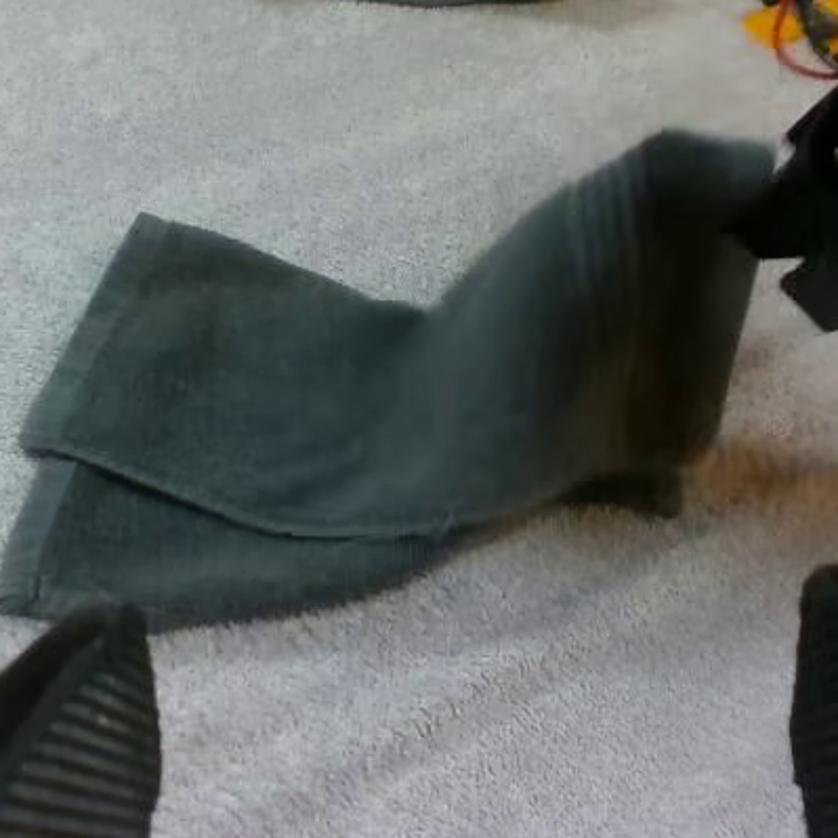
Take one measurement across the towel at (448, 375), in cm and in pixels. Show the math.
Physical size ≈ 25.7 cm
Edges: (20, 445), (742, 328)
Size in pixels = √((742 − 20)² + (445 − 328)²) = 731 px
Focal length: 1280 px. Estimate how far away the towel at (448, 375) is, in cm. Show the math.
Distance from the camera = focal length × physical size / size in pixels = 1280 × 25.7 / 731 = 45.0 cm
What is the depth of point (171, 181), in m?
0.544
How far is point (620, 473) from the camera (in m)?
0.493
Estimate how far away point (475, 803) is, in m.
0.395
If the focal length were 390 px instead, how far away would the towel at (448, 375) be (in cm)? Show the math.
Distance from the camera = focal length × physical size / size in pixels = 390 × 25.7 / 731 = 13.7 cm
